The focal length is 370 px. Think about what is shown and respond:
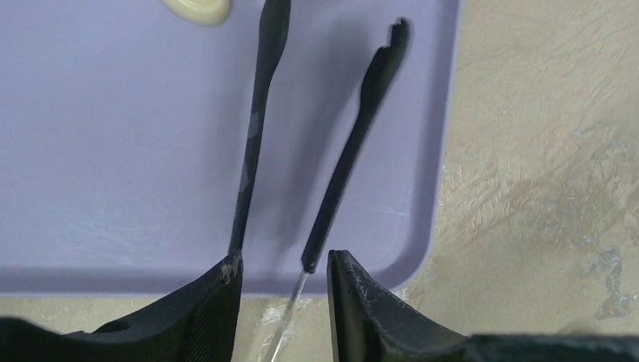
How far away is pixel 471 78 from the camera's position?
0.221 m

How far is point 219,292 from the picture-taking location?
0.322ft

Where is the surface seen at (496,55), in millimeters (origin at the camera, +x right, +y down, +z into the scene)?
(104, -74, 223)

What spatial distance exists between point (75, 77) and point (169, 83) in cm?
4.2

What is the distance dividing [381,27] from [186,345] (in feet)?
0.606

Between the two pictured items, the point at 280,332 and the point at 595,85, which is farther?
the point at 595,85

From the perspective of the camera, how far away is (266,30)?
0.189 meters

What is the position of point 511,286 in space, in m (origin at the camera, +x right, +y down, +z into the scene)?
(0.127, 0.070, 0.245)

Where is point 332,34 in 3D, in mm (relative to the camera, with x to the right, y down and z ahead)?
(6, -76, 197)

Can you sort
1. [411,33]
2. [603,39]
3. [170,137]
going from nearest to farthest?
[170,137] < [411,33] < [603,39]

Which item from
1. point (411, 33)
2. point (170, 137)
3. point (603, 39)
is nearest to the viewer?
point (170, 137)

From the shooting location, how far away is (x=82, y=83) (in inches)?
6.83

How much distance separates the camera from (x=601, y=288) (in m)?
0.263

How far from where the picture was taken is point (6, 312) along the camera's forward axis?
0.586 feet

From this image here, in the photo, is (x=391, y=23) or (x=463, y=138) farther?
(x=463, y=138)

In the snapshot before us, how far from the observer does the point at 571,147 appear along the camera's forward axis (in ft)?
0.796

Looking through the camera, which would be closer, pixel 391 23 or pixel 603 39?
pixel 391 23

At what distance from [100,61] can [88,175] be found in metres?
0.055

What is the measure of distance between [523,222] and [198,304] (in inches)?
8.76

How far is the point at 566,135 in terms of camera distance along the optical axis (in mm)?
241

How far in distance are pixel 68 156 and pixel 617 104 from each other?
32.5 centimetres

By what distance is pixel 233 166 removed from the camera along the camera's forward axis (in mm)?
193

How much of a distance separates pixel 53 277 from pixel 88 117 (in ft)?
0.265
